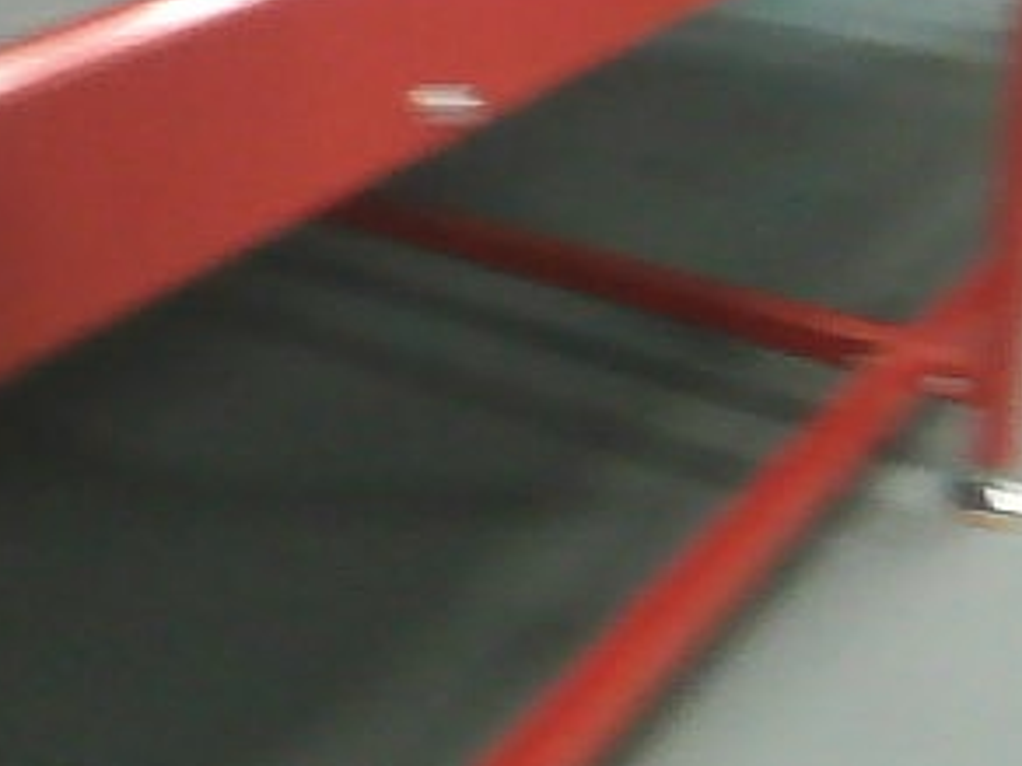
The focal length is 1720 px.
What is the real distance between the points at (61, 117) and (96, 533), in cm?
121.7
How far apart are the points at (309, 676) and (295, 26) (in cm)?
95.9
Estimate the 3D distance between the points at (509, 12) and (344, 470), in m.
1.10
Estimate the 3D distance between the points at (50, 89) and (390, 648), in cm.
102.3
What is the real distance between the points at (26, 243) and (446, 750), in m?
0.93
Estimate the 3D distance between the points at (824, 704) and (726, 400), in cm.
49.7
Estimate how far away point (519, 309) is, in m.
2.06
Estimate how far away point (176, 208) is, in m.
0.60
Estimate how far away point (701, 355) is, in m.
1.95
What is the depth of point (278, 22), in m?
0.63
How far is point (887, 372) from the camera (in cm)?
164.7
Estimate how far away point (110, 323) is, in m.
0.59
